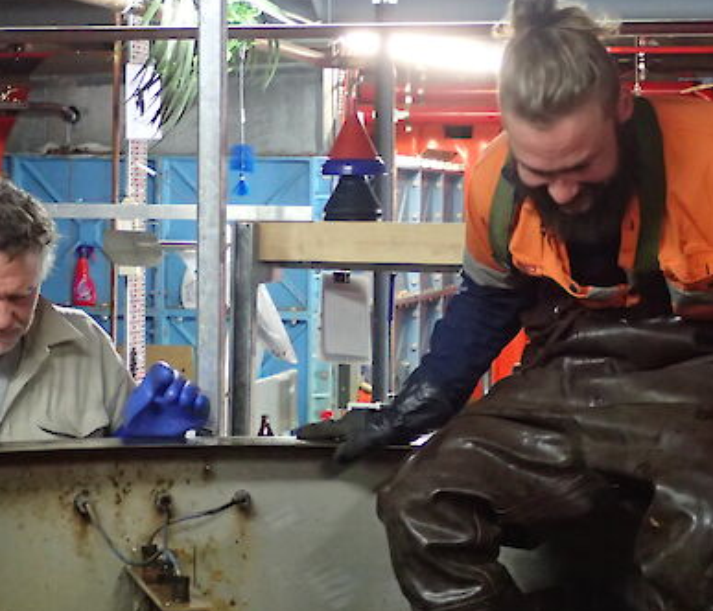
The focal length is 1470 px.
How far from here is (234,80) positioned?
30.0 feet

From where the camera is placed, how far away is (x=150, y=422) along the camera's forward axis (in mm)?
2829

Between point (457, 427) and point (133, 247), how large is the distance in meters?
1.57

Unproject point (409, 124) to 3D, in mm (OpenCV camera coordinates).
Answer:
(385, -1307, 10628)

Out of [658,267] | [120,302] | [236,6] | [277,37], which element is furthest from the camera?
[120,302]

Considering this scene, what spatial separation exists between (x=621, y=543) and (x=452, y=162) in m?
7.80

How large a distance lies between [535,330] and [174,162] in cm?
744

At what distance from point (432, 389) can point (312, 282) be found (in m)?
7.00

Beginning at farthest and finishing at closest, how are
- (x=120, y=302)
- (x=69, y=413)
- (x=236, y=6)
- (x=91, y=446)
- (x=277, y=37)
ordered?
(x=120, y=302), (x=236, y=6), (x=277, y=37), (x=69, y=413), (x=91, y=446)

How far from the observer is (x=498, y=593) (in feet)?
7.37

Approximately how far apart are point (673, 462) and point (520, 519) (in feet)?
1.04

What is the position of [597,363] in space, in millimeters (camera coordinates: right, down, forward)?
(384, 92, 2357)

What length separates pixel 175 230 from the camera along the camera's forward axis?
999 centimetres

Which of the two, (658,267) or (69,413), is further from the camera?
(69,413)

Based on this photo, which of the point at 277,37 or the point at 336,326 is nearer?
the point at 336,326

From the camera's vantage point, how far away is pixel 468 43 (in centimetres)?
805

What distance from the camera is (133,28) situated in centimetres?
512

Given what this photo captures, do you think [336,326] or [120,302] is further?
[120,302]

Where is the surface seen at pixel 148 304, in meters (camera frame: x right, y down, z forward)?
(-1.40, -0.01, 9.86)

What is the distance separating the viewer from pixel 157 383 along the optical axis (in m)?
2.79

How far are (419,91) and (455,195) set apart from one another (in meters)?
1.33

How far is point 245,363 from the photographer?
3.45 m

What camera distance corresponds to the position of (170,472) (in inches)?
105
